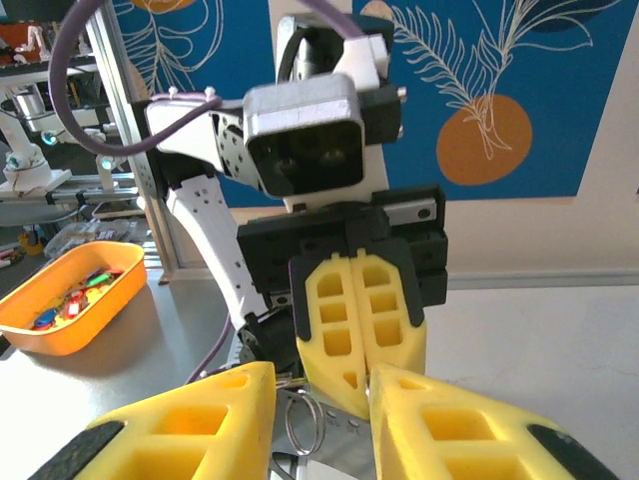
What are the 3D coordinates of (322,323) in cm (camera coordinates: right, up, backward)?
(0.2, -3.3, -15.6)

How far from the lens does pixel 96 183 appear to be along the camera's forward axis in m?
1.165

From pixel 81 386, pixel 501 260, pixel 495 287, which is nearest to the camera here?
pixel 81 386

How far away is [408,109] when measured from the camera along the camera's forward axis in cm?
64.6

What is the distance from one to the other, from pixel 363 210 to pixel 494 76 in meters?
0.562

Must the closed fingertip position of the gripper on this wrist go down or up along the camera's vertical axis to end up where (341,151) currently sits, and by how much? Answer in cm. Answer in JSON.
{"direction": "up", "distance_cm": 6.5}

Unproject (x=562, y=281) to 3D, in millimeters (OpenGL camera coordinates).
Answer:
(480, -81, -761)

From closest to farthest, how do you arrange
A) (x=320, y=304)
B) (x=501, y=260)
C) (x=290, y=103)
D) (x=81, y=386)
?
(x=290, y=103) < (x=320, y=304) < (x=81, y=386) < (x=501, y=260)

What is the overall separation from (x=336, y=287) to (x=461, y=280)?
66.2cm

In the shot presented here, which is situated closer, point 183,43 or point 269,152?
point 269,152

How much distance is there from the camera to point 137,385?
0.567m

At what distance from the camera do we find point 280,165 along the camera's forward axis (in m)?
0.143

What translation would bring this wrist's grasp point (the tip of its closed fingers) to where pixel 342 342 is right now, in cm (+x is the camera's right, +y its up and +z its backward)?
(0.8, -0.6, -5.7)

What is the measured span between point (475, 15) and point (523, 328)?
0.485m

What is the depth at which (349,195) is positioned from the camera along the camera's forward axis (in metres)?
0.195

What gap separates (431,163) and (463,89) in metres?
0.130

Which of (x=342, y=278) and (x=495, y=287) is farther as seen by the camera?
(x=495, y=287)

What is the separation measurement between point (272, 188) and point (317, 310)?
51mm

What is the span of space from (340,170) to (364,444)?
0.102 metres

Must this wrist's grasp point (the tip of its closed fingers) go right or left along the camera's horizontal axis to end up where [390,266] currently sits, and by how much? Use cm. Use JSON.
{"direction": "right", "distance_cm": 2.9}

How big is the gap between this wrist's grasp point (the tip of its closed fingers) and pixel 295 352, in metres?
0.375

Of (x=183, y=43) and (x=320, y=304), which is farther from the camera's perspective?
(x=183, y=43)

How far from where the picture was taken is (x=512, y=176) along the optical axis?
0.705 m

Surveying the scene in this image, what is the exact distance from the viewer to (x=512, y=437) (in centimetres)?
6.1

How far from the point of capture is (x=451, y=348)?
599mm

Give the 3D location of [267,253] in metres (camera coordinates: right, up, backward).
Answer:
(-0.024, -0.006, -0.186)

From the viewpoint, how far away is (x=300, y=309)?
0.509 ft
